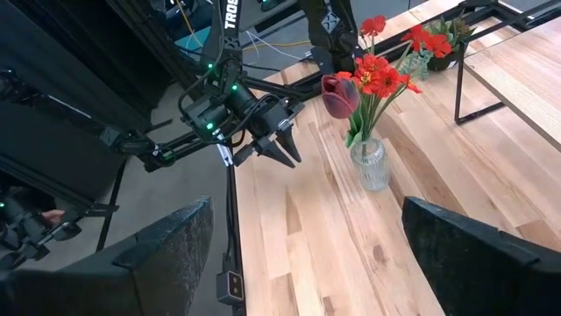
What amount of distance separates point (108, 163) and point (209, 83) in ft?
7.807

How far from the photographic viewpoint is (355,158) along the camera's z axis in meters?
0.483

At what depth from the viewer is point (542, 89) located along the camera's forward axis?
36.2cm

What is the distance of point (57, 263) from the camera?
2105mm

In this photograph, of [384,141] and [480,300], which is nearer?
[480,300]

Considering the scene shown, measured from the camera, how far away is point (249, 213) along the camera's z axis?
0.616 m

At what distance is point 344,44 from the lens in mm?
663

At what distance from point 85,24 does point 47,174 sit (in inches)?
48.35

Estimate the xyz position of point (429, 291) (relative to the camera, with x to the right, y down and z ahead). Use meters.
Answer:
(0.209, 0.194, 0.408)

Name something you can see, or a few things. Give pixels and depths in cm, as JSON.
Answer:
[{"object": "red flowers", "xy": [379, 74], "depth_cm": 35.3}, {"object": "dark pink bud", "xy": [338, 95], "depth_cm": 28.0}]

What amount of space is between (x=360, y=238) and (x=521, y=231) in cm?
23.2

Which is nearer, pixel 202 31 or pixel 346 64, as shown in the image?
pixel 346 64

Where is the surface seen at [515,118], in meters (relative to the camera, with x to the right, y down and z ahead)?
(0.419, -0.074, 0.508)

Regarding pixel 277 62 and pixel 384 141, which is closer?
pixel 384 141

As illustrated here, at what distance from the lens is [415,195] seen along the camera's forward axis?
499 mm

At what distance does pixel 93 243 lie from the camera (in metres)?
2.074

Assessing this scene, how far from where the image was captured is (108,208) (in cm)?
223.0

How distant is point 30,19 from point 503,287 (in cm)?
260.9
